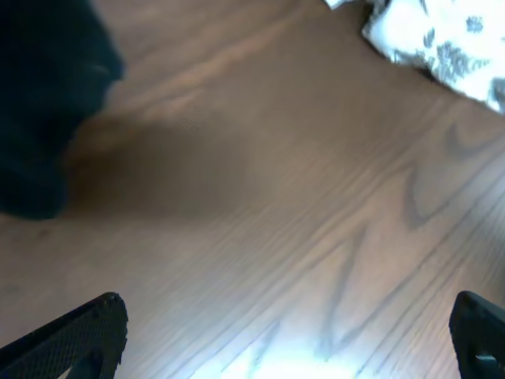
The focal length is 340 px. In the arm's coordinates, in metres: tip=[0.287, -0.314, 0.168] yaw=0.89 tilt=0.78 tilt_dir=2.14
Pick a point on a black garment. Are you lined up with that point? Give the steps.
Black garment: at (33, 68)
Spot straight below the gripper: (211, 294)
Gap right in the image ≈ -0.142 m
Gap up in the image ≈ 0.160 m
Image right, in the arm's axes = (cos(yaw), sin(yaw)) = (cos(0.89), sin(0.89)) = (0.629, 0.777)
Image up, in the arm's axes = (-sin(yaw), cos(yaw)) = (-0.777, 0.629)
Move = gap right * image right + gap up * image up = -0.142 * (0.629, 0.777) + 0.160 * (-0.777, 0.629) = (-0.214, -0.010) m
Goal = tip + move = (0.287, -0.314) + (-0.214, -0.010) = (0.073, -0.324) m
Distance to move = sqrt((-0.214)^2 + (-0.010)^2) = 0.214 m
Lined up (within 0.02 m)? 0.214 >= 0.02, so no
